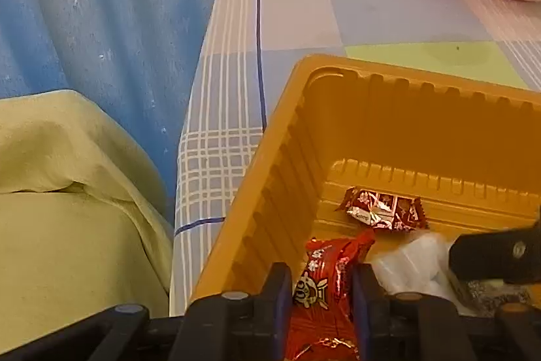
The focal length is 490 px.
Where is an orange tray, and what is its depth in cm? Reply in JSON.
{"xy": [483, 153], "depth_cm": 30.9}
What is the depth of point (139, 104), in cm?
84.0
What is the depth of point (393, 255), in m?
0.257
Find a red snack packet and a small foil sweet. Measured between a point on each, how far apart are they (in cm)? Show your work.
Red snack packet: at (319, 307), depth ~ 15.1 cm
Small foil sweet: at (388, 212), depth ~ 28.2 cm
Difference in the image plane ~ 4.2 cm
Depth difference = 28.2 - 15.1 = 13.1 cm
Total distance = sqrt(difference in the image plane**2 + depth difference**2) = sqrt(4.2**2 + 13.1**2) = 13.8 cm
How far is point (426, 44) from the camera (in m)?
0.435
